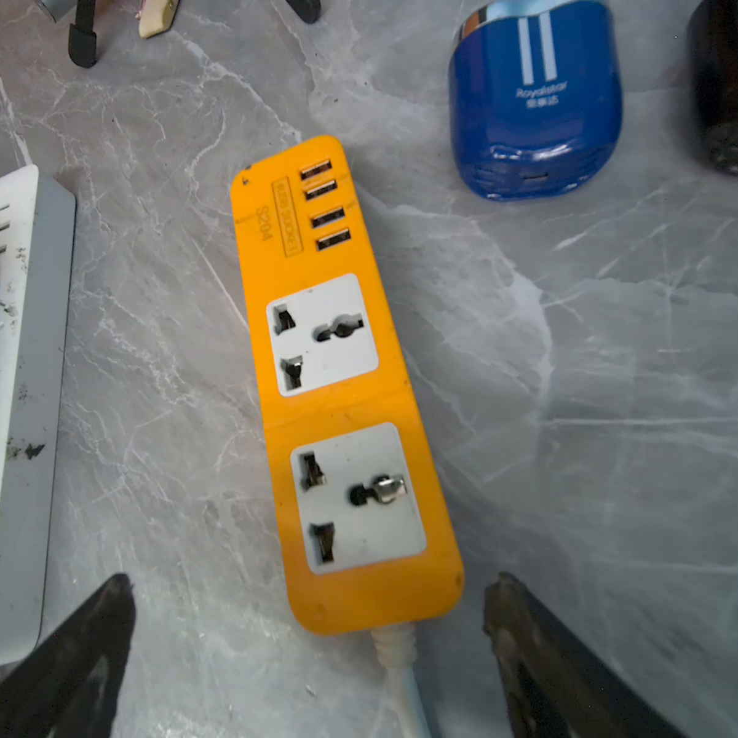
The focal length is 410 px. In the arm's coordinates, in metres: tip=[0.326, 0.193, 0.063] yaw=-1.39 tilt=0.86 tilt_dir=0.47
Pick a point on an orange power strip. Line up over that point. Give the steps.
Orange power strip: pixel (370, 551)
Going straight down, the gripper lands at: (336, 585)
Gap right in the image ~ 0.010 m
Gap up in the image ~ 0.008 m
Image right, in the arm's axes = (cos(yaw), sin(yaw)) = (cos(-1.39), sin(-1.39)) = (0.180, -0.984)
Image up, in the arm's axes = (-sin(yaw), cos(yaw)) = (0.984, 0.180)
Move = gap right * image right + gap up * image up = 0.010 * (0.180, -0.984) + 0.008 * (0.984, 0.180) = (0.010, -0.008) m
New position = tip + move = (0.326, 0.193) + (0.010, -0.008) = (0.336, 0.185) m
Length of the move = sqrt(0.010**2 + (-0.008)**2) = 0.013 m
Lined up before the move (within 0.02 m)? 0.013 < 0.02, so yes
